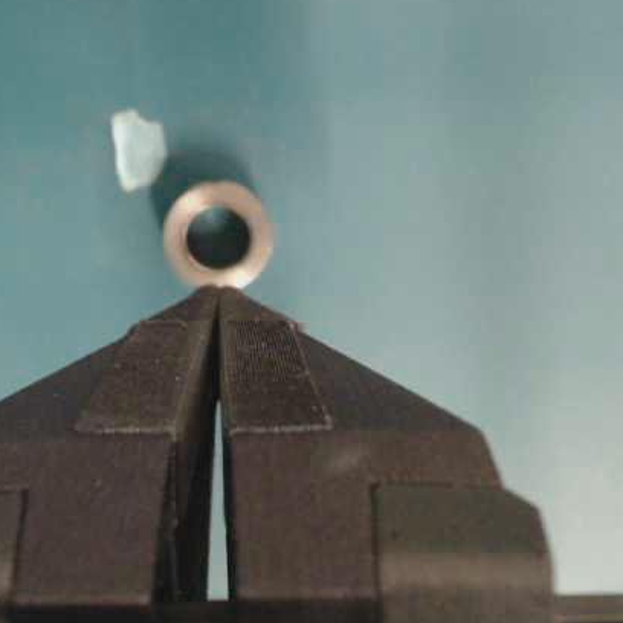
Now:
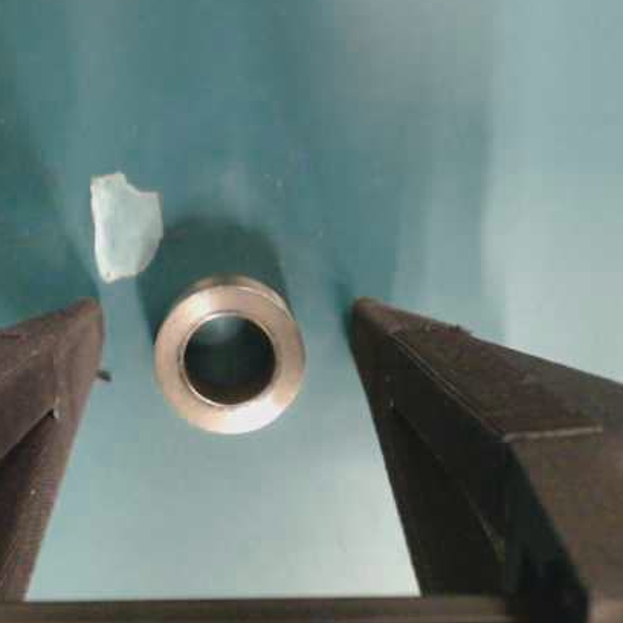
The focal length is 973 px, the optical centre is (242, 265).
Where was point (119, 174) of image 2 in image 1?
[131, 111]
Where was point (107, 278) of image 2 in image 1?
[127, 188]
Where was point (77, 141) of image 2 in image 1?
[99, 89]
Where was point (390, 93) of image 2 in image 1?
[318, 41]
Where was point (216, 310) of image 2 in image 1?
[207, 203]
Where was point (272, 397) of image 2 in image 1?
[251, 262]
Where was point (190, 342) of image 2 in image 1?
[189, 226]
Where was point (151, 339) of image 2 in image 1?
[160, 227]
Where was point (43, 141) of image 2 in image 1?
[76, 90]
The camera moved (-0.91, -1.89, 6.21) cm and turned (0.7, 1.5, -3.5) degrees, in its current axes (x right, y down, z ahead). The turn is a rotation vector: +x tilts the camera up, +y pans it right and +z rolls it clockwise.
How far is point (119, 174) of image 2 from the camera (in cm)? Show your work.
Same point in image 1: (131, 111)
Lens distortion: small
With the camera's turn undone = (131, 111) rotated by (-0.7, -1.5, 3.5) degrees = (115, 115)
Disparity in y = 115 − 174 = -59 px
Pixels from centre = 115 − 265 = -150 px
Depth = (focal length × move down − pixels from centre × move ahead) ÷ disparity = (973 × (-1.89) − (-150) × 6.21) ÷ (-59) = (-1838.97 − (-931.5)) ÷ (-59) = -907.47 ÷ (-59) = 15.4 cm
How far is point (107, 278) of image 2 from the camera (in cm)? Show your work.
Same point in image 1: (127, 188)
Lens distortion: small
With the camera's turn undone = (127, 188) rotated by (-0.7, -1.5, 3.5) degrees = (106, 192)
Disparity in y = 192 − 278 = -86 px
Pixels from centre = 192 − 265 = -73 px
Depth = (focal length × move down − pixels from centre × move ahead) ÷ disparity = (973 × (-1.89) − (-73) × 6.21) ÷ (-86) = (-1838.97 − (-453.33)) ÷ (-86) = -1385.64 ÷ (-86) = 16.1 cm
